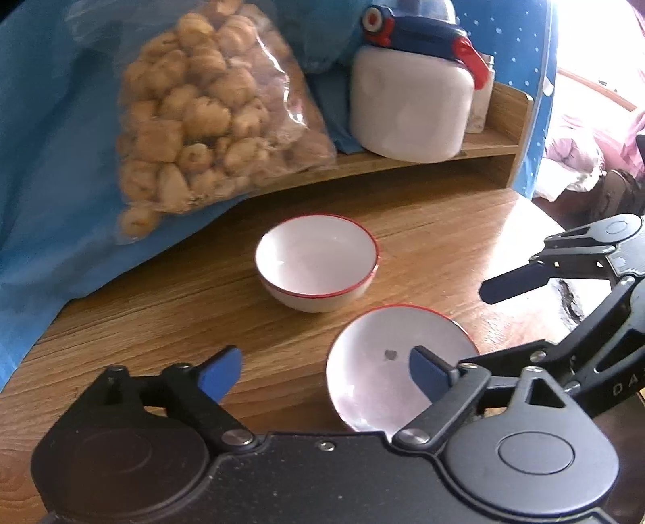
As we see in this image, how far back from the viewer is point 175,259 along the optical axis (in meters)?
0.27

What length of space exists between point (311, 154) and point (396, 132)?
0.08m

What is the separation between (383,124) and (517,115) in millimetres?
227

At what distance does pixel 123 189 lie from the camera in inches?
6.36

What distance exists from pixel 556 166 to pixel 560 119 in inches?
15.65

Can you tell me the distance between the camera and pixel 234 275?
251mm

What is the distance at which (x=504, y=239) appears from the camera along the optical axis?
28.4 centimetres

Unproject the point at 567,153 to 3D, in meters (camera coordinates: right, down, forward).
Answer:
(1.141, -0.585, 0.989)

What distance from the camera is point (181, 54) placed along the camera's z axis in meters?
0.13

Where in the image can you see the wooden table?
[161,306]

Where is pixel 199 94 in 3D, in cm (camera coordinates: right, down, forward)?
(-7.8, -11.2, 14.9)

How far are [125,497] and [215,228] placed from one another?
0.948 feet

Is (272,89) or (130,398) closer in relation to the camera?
(130,398)

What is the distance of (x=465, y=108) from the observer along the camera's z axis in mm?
215

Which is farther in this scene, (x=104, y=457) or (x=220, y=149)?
(x=220, y=149)

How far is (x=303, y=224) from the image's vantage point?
0.24m

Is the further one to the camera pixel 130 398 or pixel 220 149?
pixel 220 149

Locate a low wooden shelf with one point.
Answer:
(496, 141)

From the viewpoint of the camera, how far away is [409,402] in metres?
0.17
